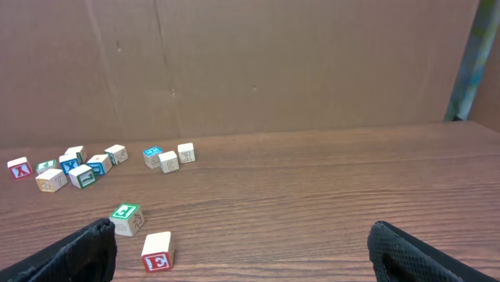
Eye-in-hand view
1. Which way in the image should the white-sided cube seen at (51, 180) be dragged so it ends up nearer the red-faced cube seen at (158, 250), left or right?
Right
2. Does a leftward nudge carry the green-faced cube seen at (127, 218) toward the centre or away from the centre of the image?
Away from the centre
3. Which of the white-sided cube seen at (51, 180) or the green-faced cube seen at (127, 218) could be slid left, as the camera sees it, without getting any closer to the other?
The white-sided cube
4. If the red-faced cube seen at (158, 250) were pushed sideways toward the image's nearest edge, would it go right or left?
Left
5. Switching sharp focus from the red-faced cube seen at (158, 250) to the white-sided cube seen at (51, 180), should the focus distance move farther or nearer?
Farther
